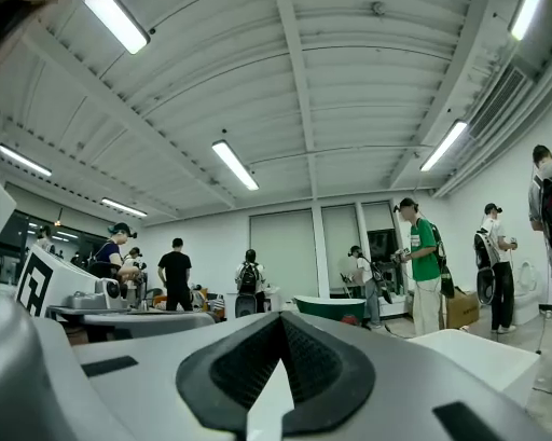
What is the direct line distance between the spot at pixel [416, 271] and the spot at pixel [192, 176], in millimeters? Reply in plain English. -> The distance of the spot at pixel [416, 271] from the spot at pixel [192, 176] is about 3467 millimeters.
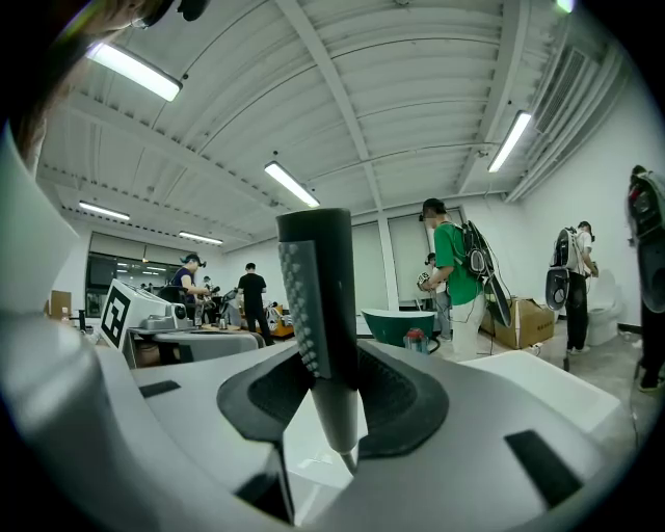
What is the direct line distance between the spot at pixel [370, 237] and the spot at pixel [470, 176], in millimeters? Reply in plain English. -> The distance of the spot at pixel [370, 237] from the spot at pixel [470, 176] is about 2365 millimeters.
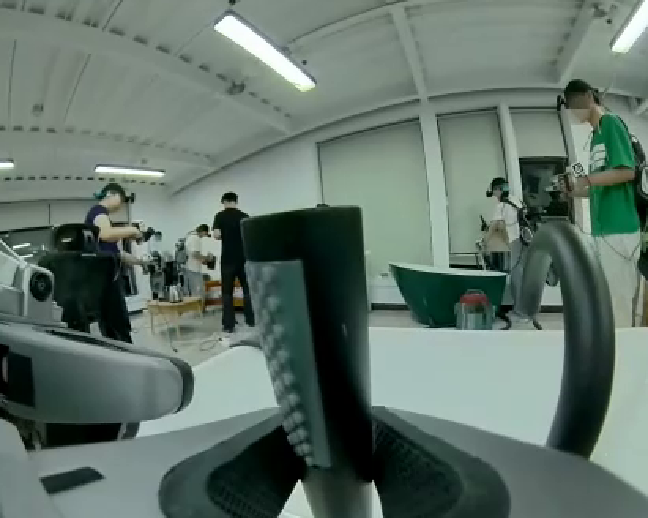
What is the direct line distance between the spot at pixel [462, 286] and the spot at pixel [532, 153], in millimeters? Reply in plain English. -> The distance of the spot at pixel [462, 286] from the spot at pixel [532, 153] is about 2072 millimeters.
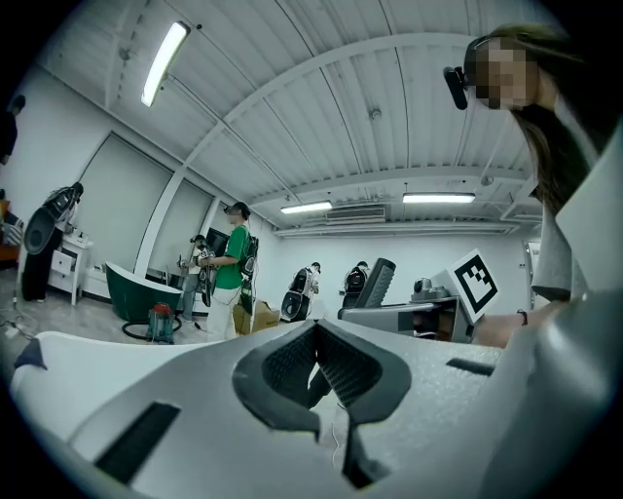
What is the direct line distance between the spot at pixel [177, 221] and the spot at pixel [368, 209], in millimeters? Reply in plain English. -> The distance of the spot at pixel [177, 221] from the spot at pixel [368, 209] is about 3924 millimeters.
